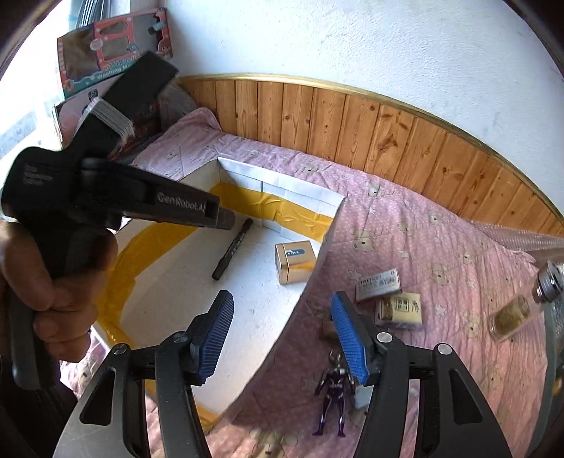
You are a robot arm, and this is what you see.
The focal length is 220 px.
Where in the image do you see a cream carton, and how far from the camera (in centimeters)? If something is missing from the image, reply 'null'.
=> (400, 310), 27 cm
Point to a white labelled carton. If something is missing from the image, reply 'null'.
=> (379, 284)
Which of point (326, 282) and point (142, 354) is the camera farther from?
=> I'd go with point (326, 282).
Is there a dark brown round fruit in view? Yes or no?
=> no
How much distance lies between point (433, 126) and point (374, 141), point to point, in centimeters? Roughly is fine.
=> Approximately 17 cm.
